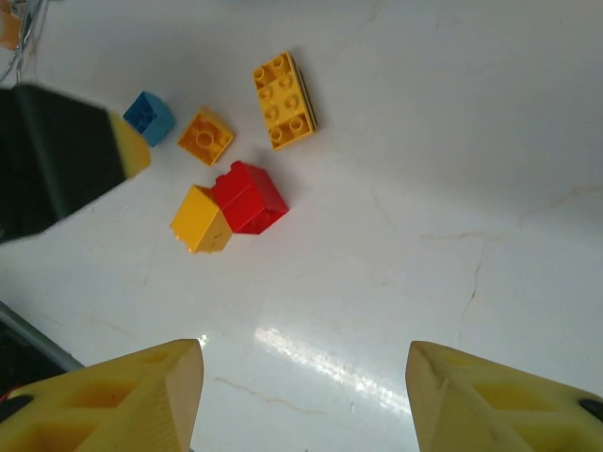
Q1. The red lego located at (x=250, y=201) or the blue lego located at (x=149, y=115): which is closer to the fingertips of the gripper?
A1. The red lego.

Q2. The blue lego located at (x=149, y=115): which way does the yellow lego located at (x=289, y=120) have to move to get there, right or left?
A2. Left.

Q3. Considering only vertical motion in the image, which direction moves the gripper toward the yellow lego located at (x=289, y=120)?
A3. Up.

